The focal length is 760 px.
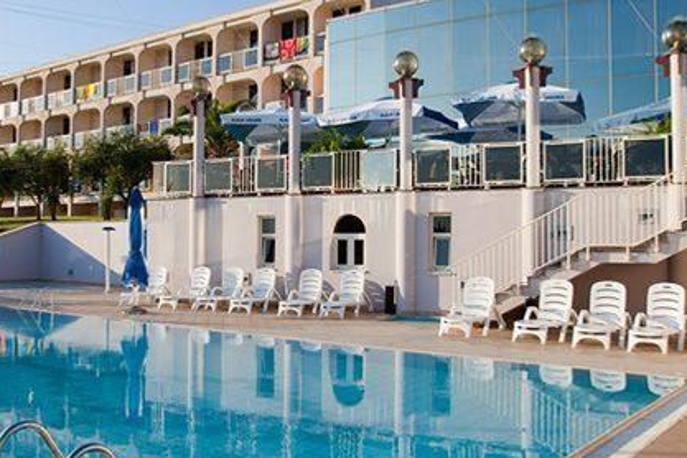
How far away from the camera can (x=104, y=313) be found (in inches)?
691

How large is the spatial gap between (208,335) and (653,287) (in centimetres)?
807

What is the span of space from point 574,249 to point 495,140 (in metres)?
5.76

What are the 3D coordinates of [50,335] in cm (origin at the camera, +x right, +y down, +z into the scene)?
(-573, 207, 1443)

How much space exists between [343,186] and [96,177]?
1644 cm

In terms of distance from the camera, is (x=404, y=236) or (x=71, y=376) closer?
(x=71, y=376)

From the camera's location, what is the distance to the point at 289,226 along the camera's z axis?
60.0 ft

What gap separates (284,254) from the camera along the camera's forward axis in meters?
18.5

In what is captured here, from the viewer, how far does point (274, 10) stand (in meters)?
34.7

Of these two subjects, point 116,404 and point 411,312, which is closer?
point 116,404

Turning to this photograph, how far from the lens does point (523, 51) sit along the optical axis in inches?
589

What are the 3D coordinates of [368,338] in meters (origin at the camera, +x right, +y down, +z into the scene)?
(0.41, 1.95, 13.44)

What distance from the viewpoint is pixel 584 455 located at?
5.96 metres

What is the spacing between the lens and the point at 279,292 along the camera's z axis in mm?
18449

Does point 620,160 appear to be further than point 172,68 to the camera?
No

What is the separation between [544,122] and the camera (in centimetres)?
1570

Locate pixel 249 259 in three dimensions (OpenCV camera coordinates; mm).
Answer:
(-2458, 789, 19396)

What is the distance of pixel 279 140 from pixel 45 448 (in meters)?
15.0

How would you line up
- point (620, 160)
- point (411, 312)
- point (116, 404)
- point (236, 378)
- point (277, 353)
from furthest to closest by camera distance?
point (411, 312) > point (620, 160) > point (277, 353) > point (236, 378) > point (116, 404)

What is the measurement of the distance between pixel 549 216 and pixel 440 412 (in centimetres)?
731

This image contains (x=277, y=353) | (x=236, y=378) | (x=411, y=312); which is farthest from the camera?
(x=411, y=312)

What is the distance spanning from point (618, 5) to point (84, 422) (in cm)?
2101

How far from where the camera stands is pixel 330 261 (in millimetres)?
18173
